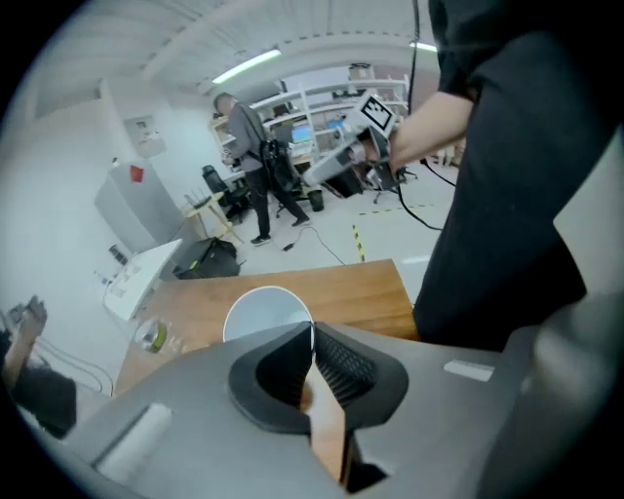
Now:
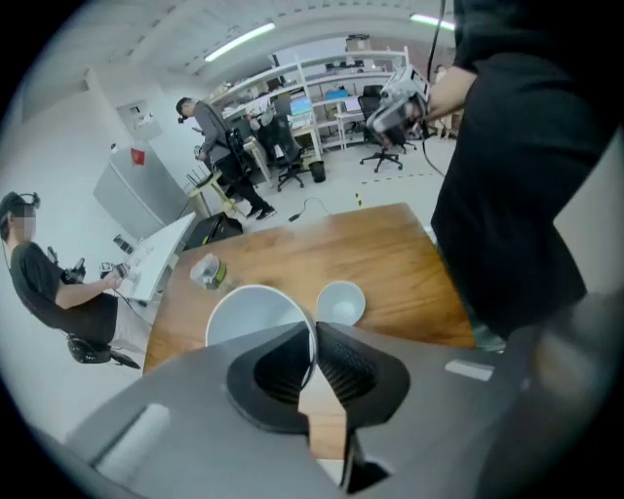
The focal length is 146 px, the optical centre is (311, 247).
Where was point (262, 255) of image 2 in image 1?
[221, 309]
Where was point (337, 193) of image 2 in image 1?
[334, 224]
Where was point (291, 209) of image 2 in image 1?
[286, 237]
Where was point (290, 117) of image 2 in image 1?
[291, 145]
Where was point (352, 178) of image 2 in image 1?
[350, 209]
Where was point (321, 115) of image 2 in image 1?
[324, 143]
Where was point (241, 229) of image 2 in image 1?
[234, 255]
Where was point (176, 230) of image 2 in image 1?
[163, 254]
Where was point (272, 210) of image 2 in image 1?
[268, 237]
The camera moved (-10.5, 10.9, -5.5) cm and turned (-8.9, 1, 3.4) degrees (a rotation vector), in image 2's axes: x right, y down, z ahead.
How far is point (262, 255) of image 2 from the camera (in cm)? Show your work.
Same point in image 1: (221, 309)
Lens distortion: too large to triangulate
Depth ≈ 44.4 cm
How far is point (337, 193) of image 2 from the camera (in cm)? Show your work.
Same point in image 1: (334, 224)
Lens distortion: small
With the camera's turn undone = (334, 224) rotated by (8.9, -1, -3.4) degrees = (330, 199)
Disparity in x = 330 - 337 = -7 px, too small to triangulate
Depth ≈ 179.5 cm
